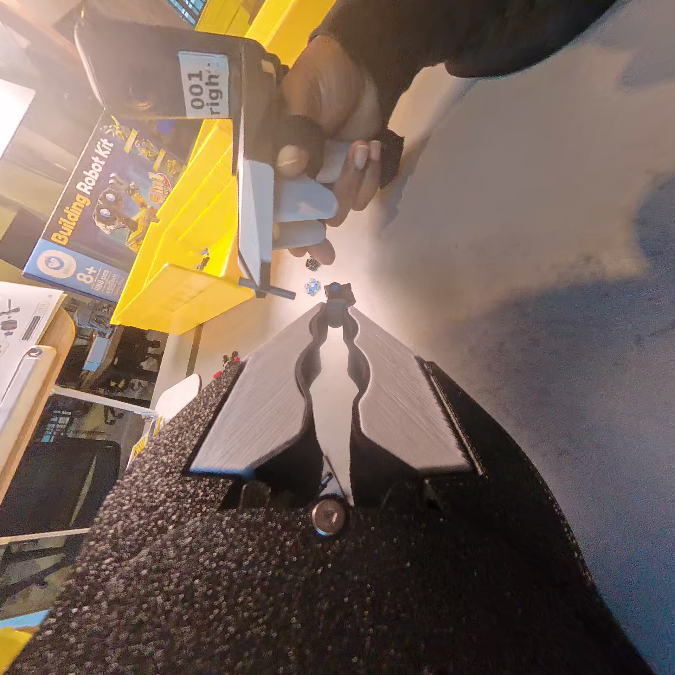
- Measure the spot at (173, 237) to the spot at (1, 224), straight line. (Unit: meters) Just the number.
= 1.253
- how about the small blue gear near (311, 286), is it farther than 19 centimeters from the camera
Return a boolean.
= True
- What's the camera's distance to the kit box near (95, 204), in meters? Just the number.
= 0.490
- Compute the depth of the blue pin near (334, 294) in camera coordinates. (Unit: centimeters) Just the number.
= 15.9
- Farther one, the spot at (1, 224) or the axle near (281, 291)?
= spot at (1, 224)
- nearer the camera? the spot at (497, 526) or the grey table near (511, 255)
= spot at (497, 526)
